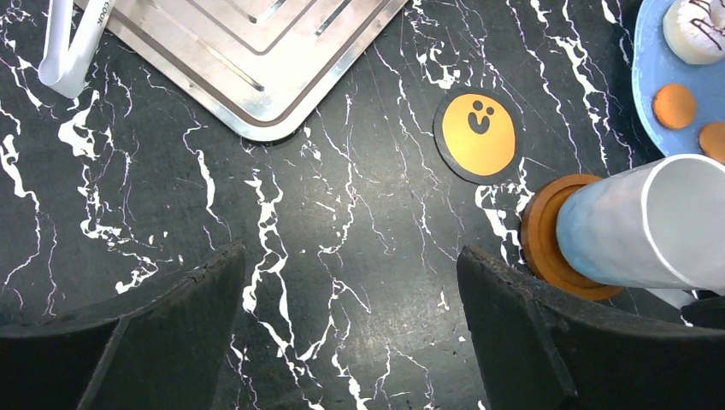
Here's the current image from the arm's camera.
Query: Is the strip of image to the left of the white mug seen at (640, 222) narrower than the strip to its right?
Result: no
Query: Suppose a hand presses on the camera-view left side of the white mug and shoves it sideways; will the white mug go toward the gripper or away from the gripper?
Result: away from the gripper
